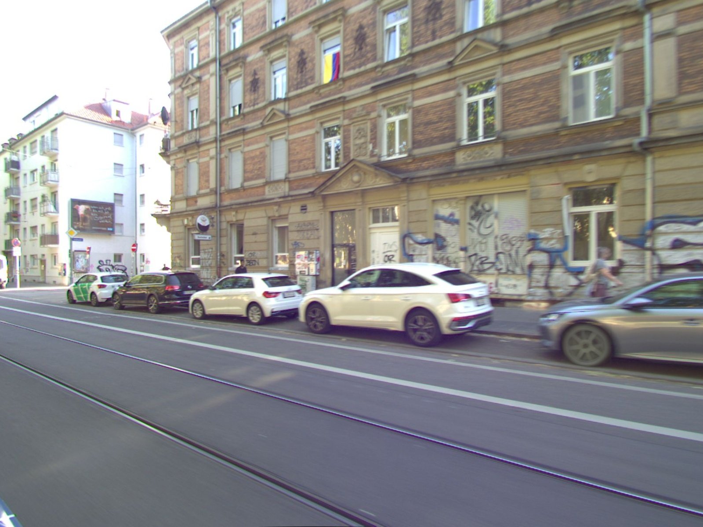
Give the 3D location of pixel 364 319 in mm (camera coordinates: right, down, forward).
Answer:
(285, 1189, 9661)

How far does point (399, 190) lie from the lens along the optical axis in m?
16.5

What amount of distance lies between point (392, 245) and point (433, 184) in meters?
2.71

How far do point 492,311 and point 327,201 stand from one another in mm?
10694

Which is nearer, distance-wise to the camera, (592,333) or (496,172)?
(592,333)

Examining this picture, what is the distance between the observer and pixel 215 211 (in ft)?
74.7

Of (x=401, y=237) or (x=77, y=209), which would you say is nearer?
(x=401, y=237)

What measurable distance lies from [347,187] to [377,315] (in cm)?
921

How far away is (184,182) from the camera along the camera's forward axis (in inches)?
971

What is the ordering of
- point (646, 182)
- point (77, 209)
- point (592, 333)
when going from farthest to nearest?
point (77, 209), point (646, 182), point (592, 333)

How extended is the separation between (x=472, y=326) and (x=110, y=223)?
3825cm

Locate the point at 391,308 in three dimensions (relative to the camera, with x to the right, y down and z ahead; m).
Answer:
(0.83, 0.93, 9.25)

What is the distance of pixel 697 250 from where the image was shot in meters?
11.4

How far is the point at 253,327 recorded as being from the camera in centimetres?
1186

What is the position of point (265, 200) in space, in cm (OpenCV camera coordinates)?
(-408, -289, 2051)

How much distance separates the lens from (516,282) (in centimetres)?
1440

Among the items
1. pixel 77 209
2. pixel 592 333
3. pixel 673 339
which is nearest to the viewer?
pixel 673 339

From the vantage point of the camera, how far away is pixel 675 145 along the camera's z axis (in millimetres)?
11590

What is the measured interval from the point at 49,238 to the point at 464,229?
36.6 metres

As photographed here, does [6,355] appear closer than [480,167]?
Yes

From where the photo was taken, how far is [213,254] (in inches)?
905

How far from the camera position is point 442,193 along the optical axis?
15.6m

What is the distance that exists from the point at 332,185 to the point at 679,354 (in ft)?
43.9
